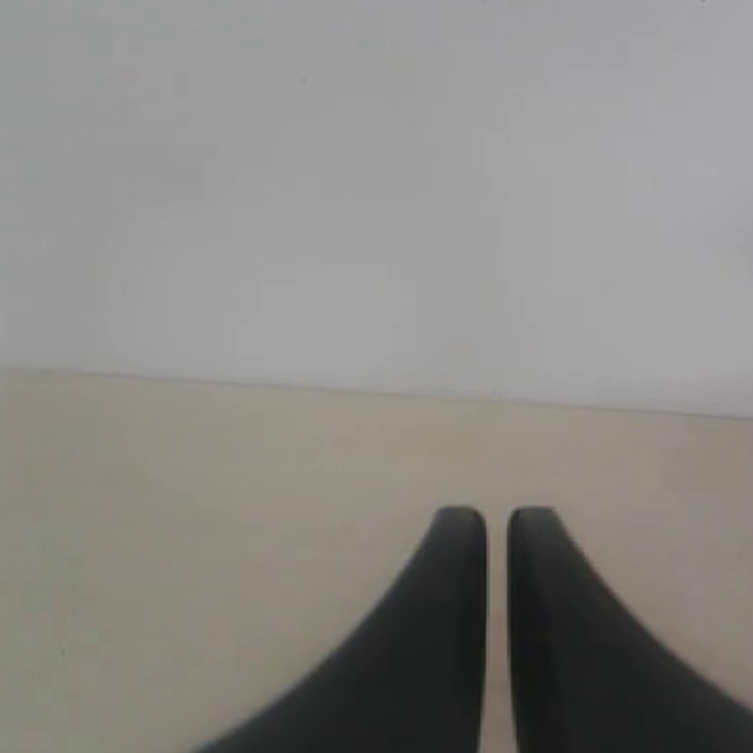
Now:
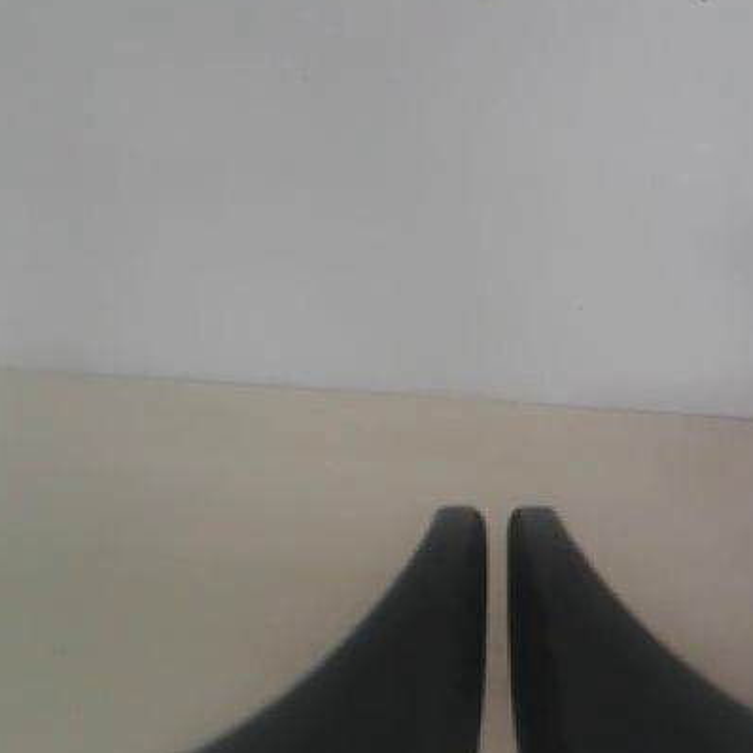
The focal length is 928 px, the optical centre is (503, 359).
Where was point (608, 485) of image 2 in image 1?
[608, 485]
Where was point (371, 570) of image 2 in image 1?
[372, 570]
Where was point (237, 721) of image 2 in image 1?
[238, 721]
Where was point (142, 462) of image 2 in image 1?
[144, 462]
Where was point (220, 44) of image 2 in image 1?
[221, 44]
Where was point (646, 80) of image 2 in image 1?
[646, 80]
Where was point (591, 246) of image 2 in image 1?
[591, 246]
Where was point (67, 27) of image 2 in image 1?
[68, 27]
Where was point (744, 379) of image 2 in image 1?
[744, 379]
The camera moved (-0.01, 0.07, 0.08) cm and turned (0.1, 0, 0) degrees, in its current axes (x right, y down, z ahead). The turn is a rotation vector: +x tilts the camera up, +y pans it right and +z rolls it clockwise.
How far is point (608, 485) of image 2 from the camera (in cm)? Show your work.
In image 1: (608, 485)
Lens distortion: small
With the camera's turn undone = (608, 485) rotated by (-0.1, 0, 0) degrees = (608, 487)
Shift in y = 487 − 485 = 2 px, too small to triangulate
Depth ≈ 57.5 cm
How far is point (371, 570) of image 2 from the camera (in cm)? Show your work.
In image 1: (372, 570)
Lens distortion: small
With the camera's turn undone = (372, 570) rotated by (-0.1, 0, 0) degrees = (372, 572)
Shift in y = 572 − 570 = 2 px, too small to triangulate
Depth ≈ 48.9 cm
